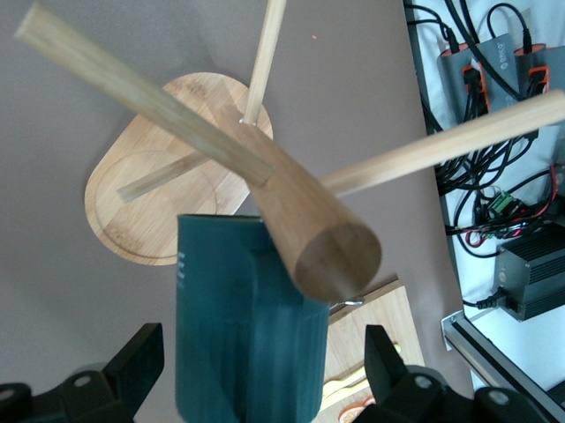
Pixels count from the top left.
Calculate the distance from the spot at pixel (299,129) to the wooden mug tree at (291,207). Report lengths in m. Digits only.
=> 0.289
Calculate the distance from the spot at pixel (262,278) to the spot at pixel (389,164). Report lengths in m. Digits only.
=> 0.061
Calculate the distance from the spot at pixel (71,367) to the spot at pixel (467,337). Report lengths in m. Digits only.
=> 0.555
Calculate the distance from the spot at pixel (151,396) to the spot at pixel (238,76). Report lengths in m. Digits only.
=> 0.428
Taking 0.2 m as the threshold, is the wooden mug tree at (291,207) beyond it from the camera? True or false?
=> false
